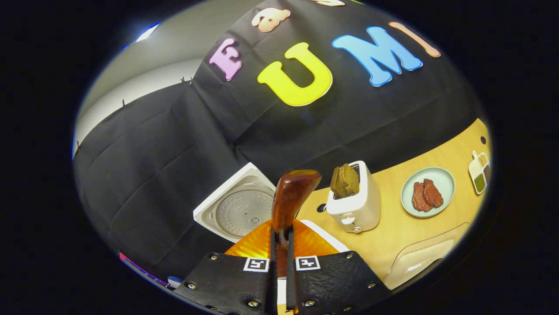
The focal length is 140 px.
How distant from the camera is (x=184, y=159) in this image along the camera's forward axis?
0.819 meters

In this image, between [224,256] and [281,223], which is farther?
[281,223]

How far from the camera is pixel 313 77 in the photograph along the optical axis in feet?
1.625

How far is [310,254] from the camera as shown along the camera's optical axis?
0.075m

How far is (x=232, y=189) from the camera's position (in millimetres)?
320

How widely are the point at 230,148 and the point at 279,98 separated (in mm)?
595

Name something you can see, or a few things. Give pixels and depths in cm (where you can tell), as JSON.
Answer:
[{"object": "desk", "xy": [393, 232]}, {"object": "spoon", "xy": [291, 199], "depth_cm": 9.1}]

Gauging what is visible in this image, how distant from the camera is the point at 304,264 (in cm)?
5.8

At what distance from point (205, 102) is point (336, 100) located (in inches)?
38.11

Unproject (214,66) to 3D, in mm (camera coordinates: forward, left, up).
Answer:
(684, 461, 738)

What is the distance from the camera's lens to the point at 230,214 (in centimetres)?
33.1

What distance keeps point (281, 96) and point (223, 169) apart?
69.8cm

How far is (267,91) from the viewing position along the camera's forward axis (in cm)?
64.5

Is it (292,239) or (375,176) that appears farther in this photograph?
(375,176)

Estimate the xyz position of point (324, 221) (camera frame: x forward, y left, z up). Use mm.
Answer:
(527, -188, -300)

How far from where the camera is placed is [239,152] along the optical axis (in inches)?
41.05

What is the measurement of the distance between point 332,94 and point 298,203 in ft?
1.882

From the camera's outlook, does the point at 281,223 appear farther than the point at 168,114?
No
